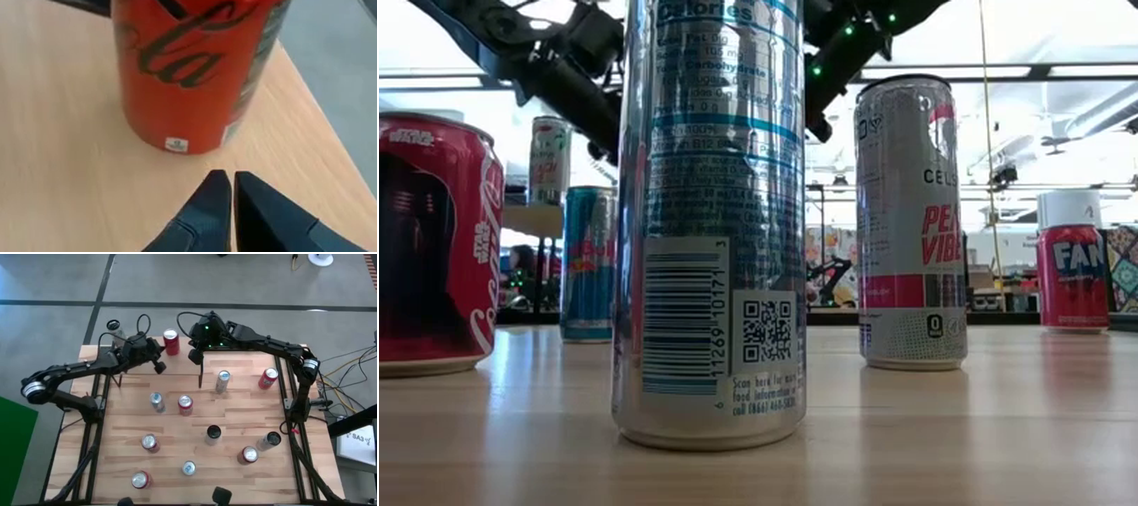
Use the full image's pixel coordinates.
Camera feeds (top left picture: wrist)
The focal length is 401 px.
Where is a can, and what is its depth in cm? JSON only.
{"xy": [198, 28], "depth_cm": 13.3}
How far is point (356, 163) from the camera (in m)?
1.322
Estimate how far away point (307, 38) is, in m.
1.548
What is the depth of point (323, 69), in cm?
148.8
